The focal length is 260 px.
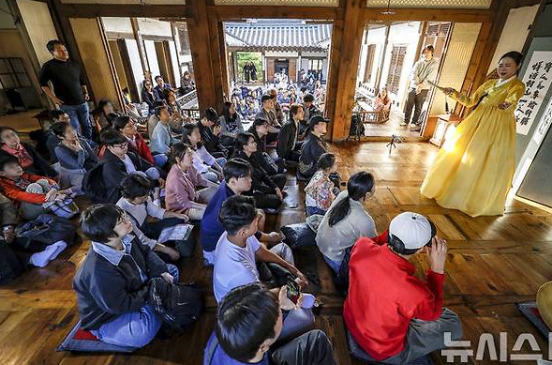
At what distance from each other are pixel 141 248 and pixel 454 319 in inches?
99.8

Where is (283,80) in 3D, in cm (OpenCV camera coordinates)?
(45, -594, 1521)

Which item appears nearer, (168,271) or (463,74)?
(168,271)

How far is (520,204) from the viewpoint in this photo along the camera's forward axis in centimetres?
414

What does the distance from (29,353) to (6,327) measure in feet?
1.45

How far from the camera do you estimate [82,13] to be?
545cm

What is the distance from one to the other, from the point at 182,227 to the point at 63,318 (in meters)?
1.28

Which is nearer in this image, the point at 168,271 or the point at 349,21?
the point at 168,271

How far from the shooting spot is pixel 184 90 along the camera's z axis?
10.8 metres

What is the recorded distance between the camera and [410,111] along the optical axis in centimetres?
849

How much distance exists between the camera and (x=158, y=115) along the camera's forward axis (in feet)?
15.3

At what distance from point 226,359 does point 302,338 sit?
1.83 feet

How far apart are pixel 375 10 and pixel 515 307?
5.50 metres

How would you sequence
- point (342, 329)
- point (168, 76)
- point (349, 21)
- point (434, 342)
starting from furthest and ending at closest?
point (168, 76), point (349, 21), point (342, 329), point (434, 342)

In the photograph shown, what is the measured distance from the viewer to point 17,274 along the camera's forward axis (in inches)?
113

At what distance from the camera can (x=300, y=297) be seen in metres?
1.97

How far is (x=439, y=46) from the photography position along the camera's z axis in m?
7.61

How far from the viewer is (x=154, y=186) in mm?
4018

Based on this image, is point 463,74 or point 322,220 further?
point 463,74

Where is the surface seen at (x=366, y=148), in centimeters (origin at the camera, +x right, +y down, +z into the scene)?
(224, -83, 638)

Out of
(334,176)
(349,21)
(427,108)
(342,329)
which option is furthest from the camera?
(427,108)

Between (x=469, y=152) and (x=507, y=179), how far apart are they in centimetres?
65

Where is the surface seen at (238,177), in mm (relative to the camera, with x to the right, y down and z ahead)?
(-357, -45, 2533)
